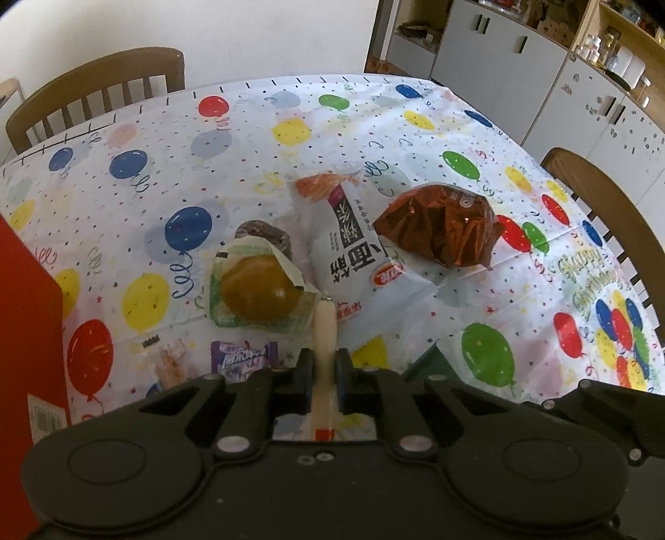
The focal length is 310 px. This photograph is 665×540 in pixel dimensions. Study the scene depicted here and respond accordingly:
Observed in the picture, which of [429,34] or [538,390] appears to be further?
[429,34]

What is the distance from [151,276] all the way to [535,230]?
359 mm

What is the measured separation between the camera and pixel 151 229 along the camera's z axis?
8.30 inches

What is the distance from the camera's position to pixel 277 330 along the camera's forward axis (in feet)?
0.595

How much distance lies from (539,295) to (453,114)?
31.1 centimetres

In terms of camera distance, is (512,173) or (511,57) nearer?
(512,173)

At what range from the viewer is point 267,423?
0.232 feet

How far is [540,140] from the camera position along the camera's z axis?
1.424 meters

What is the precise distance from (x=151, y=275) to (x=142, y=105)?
28.6 centimetres

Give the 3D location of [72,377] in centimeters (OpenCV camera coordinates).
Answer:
(-16.5, 6.1, 14.3)

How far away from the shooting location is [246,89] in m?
0.345

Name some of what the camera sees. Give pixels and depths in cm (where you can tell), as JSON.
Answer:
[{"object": "cream-coloured sausage stick", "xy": [324, 332], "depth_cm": 13.7}, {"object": "clear-packed brown bun", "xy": [258, 291]}, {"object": "dark round cake", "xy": [262, 233], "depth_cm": 18.5}, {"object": "small clear-wrapped snack", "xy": [171, 357]}, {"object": "crinkled red-brown foil bag", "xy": [441, 224], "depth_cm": 19.6}, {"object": "white noodle-snack packet", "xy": [358, 258], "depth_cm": 17.0}]

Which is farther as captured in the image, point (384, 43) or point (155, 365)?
point (384, 43)

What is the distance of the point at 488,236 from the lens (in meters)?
0.194

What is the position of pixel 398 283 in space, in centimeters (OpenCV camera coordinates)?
(4.0, 0.0, 17.3)

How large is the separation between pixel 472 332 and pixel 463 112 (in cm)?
38.5

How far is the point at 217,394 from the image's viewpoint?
0.084 metres

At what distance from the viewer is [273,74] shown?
2.982 ft
